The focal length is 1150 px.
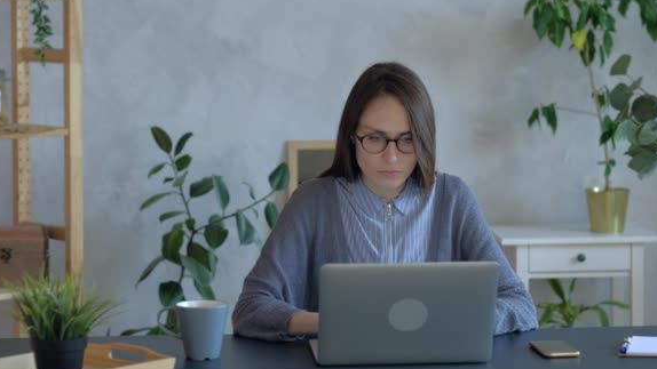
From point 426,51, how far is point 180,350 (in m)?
2.44

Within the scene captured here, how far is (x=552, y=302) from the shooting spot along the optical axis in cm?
468

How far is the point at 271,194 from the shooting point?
4.45 m

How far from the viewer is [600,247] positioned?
421 cm

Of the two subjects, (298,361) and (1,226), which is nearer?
(298,361)

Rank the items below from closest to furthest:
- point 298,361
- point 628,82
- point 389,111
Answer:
point 298,361
point 389,111
point 628,82

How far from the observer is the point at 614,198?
14.1ft

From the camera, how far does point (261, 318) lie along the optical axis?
2493 mm

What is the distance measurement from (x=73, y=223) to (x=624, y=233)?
2.00 metres

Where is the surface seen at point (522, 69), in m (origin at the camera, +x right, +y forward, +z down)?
(0.76, 4.54, -0.45)

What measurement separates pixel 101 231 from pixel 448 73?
147cm

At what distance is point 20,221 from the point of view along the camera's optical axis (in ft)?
13.6

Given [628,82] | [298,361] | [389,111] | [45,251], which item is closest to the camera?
[298,361]

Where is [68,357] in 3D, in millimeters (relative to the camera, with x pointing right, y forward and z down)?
(-444, 1970, 295)

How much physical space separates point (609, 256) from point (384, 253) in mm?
1650

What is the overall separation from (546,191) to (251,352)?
8.31 feet

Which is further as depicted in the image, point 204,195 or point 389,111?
point 204,195

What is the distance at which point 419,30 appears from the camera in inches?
177

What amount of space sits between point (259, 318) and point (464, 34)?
90.5 inches

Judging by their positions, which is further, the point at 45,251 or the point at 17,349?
the point at 45,251

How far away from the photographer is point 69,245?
386cm

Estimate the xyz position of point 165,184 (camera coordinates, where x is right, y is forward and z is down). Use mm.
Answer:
(-623, 4415, 0)

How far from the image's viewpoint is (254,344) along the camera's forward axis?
240cm
